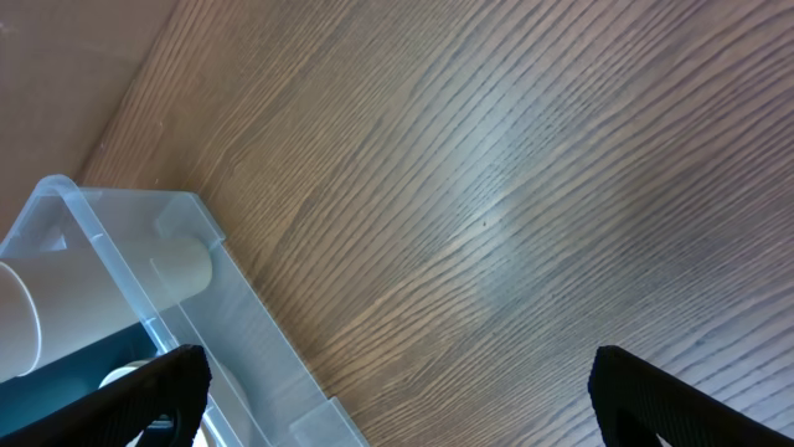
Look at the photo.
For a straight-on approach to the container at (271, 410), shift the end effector 0.14 meters left and 0.30 meters down.
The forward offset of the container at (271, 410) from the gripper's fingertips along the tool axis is 0.24 meters.
